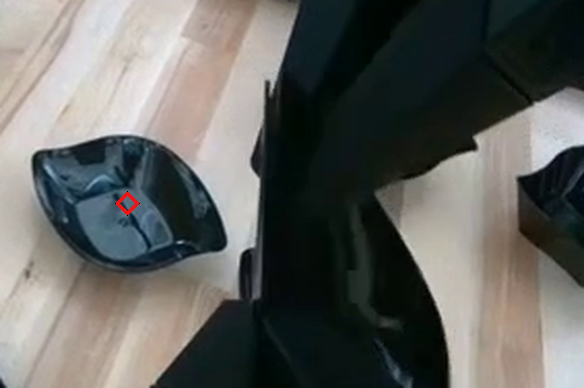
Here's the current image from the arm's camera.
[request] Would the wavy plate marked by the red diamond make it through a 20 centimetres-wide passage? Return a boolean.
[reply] True
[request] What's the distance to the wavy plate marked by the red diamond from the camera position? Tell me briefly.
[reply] Estimated at 36.4 centimetres.
